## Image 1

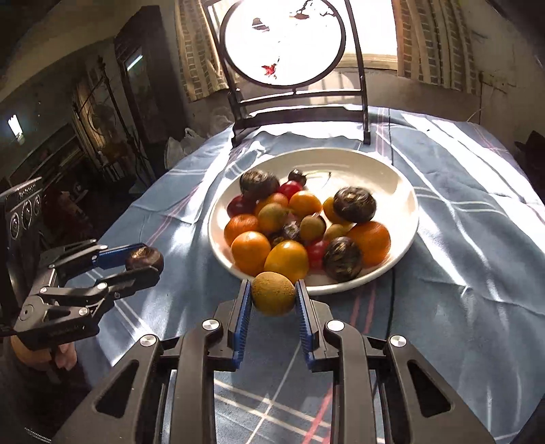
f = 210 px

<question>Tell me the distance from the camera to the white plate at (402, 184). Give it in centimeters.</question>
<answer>22.7 cm.</answer>
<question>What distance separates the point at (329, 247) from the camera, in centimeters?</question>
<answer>16.9 cm.</answer>
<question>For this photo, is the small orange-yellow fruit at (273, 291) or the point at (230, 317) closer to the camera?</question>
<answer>The point at (230, 317).</answer>
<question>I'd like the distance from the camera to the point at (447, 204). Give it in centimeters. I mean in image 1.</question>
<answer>22.2 cm.</answer>
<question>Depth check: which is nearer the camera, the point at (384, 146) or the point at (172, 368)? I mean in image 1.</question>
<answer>The point at (172, 368).</answer>
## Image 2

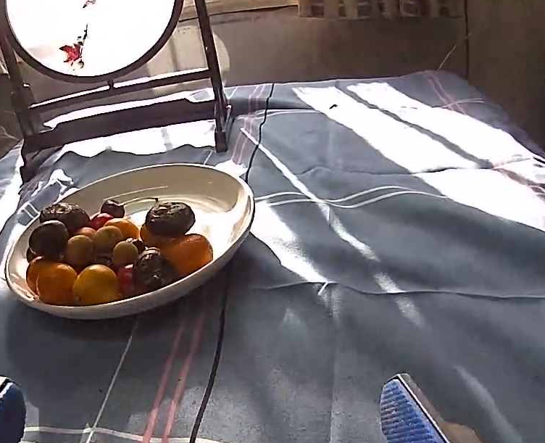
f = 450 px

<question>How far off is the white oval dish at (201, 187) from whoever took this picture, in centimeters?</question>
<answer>50.0 cm.</answer>
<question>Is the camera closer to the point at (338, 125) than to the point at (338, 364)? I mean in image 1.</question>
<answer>No.</answer>
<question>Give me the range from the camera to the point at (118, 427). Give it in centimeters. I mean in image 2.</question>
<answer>25.5 cm.</answer>
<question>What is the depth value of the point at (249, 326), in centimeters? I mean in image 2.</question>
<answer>33.0 cm.</answer>
